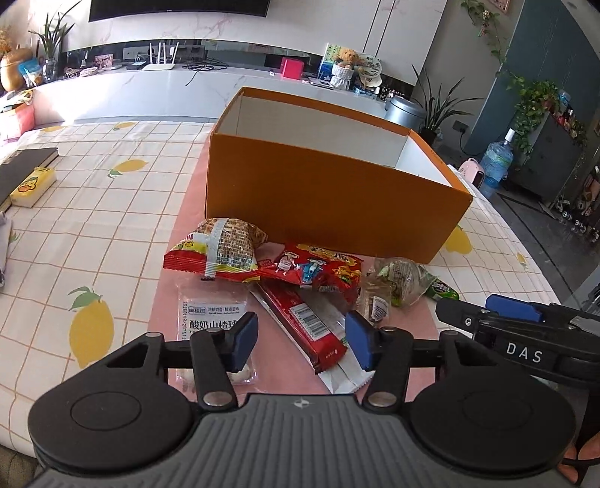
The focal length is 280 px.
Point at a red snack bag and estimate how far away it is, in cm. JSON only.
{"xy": [323, 350], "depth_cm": 20.7}
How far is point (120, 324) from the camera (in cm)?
19.9
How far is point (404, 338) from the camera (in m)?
0.095
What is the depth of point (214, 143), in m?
0.225
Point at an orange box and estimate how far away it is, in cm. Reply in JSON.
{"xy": [313, 172], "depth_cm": 25.2}
